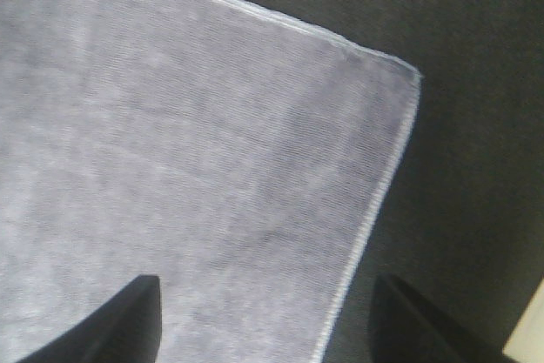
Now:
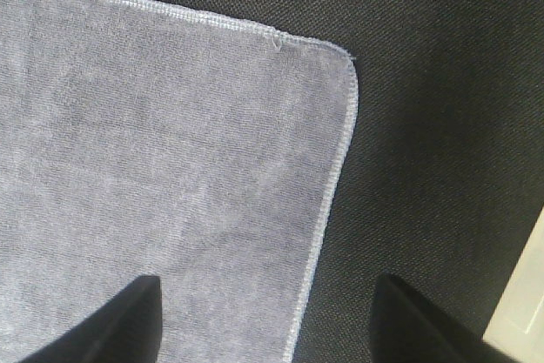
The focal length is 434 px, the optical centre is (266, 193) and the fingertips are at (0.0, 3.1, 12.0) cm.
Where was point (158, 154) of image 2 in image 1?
[213, 147]
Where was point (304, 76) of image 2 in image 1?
[365, 87]
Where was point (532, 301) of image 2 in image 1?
out of view
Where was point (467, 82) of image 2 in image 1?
[513, 110]
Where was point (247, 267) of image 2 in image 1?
[287, 268]
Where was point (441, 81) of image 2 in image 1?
[490, 106]
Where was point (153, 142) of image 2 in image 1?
[209, 135]
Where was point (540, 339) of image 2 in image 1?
out of view
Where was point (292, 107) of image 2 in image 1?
[349, 115]
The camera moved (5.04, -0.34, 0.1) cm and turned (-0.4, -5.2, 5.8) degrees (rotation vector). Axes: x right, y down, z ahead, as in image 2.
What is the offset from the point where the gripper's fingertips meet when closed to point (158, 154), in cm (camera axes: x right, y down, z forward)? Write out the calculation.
Match in image 1: (213, 147)
Lens distortion: small
Without the rotation = (213, 147) rotated by (0.4, 5.2, -5.8) degrees = (248, 148)
Disparity in x = 248 - 158 = 90 px
Pixels from centre = 248 - 266 = -18 px
Depth = (focal length × move right - pixels from centre × move ahead) / disparity = (434 × 5.04 - (-18) × 0.1) / 90 = (2187.36 - (-1.8)) / 90 = 2189.16 / 90 = 24.3 cm
Right of the camera = (x - centre x) × depth / focal length = (158 - 266) × 24.3 / 434 = -6.0 cm
Down from the camera = (y - centre y) × depth / focal length = (154 - 193) × 24.3 / 434 = -2.2 cm
Offset = (right, down, depth) - fingertips = (-6.0, -2.2, 24.3) - (0.0, 3.1, 12.0) = (-6.0, -5.3, 12.3) cm
Would the fingertips close on that exact spot? no
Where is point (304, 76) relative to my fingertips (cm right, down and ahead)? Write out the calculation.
Match in image 1: (365, 87)
Lens distortion: small
Without the rotation = (365, 87) rotated by (0.4, 5.2, -5.8) degrees = (396, 69)
Disparity in x = 396 - 304 = 92 px
Pixels from centre = 396 - 266 = 130 px
Depth = (focal length × move right - pixels from centre × move ahead) / disparity = (434 × 5.04 - 130 × 0.1) / 92 = (2187.36 - 13) / 92 = 2174.36 / 92 = 23.6 cm
Right of the camera = (x - centre x) × depth / focal length = (304 - 266) × 23.6 / 434 = 2.1 cm
Down from the camera = (y - centre y) × depth / focal length = (76 - 193) × 23.6 / 434 = -6.4 cm
Offset = (right, down, depth) - fingertips = (2.1, -6.4, 23.6) - (0.0, 3.1, 12.0) = (2.1, -9.5, 11.6) cm
Would the fingertips close on that exact spot? no
